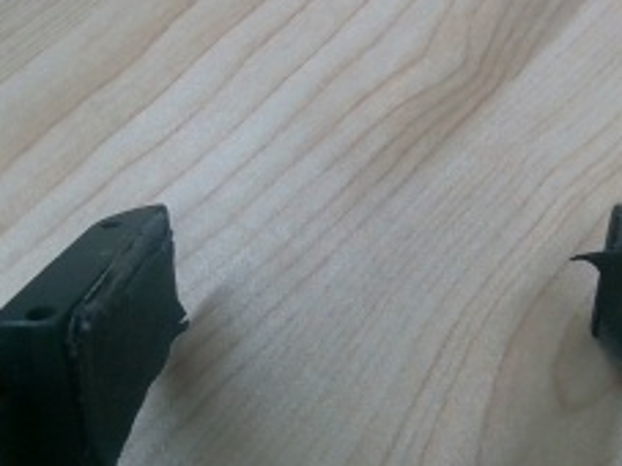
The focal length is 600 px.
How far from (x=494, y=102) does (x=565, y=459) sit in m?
0.070

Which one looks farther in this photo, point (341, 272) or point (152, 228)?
point (341, 272)

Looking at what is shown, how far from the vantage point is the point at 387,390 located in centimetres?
9.9

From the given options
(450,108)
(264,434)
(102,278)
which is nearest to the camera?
(102,278)

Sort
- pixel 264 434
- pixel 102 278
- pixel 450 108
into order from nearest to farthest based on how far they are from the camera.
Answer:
pixel 102 278 → pixel 264 434 → pixel 450 108

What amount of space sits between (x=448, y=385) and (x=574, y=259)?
3.3 cm

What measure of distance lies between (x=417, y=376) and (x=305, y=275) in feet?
0.089

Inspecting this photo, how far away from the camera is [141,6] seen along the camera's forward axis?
14.3cm

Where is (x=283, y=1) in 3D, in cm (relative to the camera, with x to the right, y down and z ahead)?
(-0.6, -5.3, 14.0)

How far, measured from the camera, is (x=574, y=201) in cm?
11.1

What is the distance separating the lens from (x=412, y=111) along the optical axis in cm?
12.3

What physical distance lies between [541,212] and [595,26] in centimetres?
4.9

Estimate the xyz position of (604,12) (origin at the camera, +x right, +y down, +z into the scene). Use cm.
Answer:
(6.6, -4.9, 13.1)

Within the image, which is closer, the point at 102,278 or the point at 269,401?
the point at 102,278

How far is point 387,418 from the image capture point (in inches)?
3.83

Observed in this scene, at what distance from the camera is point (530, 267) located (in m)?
0.106

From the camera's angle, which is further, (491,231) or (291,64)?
(291,64)

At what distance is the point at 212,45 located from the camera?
0.445 feet

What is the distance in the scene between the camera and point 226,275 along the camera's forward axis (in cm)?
11.1

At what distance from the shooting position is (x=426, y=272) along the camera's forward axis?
0.354 feet

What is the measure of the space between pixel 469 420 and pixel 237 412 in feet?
0.128

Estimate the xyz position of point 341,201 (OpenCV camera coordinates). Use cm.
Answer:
(0.6, -0.6, 11.6)

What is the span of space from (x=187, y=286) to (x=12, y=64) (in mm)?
71
